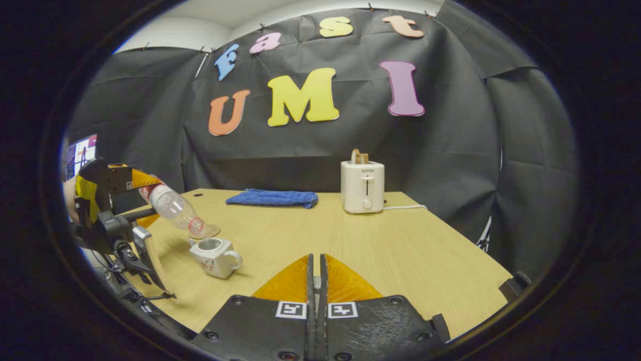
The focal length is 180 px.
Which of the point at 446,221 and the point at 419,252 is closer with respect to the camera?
the point at 419,252

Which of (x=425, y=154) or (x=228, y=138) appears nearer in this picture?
(x=425, y=154)

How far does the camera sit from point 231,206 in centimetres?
59.1

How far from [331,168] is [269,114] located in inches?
17.50

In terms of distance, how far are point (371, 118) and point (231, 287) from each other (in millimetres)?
734

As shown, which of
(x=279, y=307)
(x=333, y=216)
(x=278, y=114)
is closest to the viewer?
(x=279, y=307)

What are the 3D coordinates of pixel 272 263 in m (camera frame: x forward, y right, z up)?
(0.264, -0.085, -0.167)

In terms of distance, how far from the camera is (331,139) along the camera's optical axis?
710 millimetres

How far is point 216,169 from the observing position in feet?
2.934

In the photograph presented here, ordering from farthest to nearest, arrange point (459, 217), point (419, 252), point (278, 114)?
point (278, 114), point (459, 217), point (419, 252)

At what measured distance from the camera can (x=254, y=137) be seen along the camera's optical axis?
0.814 m

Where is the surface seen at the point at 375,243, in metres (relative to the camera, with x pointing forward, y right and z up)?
(0.325, 0.116, -0.151)

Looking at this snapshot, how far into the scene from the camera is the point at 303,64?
69.0cm

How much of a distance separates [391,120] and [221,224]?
73.5 centimetres

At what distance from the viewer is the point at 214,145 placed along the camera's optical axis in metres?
0.870

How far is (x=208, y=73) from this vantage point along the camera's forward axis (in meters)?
0.846

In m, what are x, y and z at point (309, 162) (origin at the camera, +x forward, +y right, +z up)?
(0.754, -0.050, 0.091)

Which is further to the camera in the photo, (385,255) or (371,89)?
(371,89)

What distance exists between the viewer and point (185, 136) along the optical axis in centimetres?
89.2

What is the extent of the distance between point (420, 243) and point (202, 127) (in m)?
1.258

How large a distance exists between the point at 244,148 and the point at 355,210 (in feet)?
2.208

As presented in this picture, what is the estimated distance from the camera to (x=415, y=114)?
56.0cm

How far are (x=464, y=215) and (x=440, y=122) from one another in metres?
0.467
